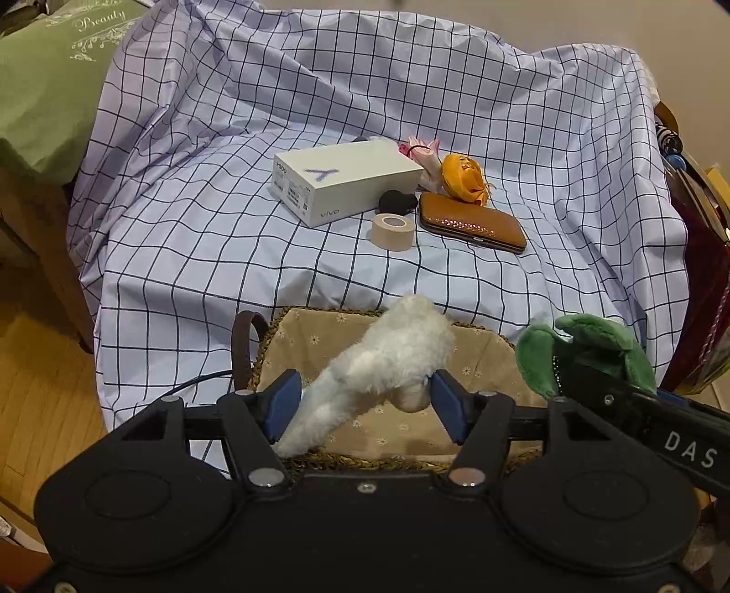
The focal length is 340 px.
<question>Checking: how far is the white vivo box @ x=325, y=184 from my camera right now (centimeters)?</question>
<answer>35.1 cm, roughly.</answer>
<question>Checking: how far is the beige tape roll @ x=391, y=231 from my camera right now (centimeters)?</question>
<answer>35.7 cm, roughly.</answer>
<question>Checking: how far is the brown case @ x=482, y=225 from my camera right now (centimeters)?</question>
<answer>42.9 cm, roughly.</answer>
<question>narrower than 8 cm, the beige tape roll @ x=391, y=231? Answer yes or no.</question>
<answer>yes</answer>
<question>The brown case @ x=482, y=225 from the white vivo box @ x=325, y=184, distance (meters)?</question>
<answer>I get 0.215 m.</answer>
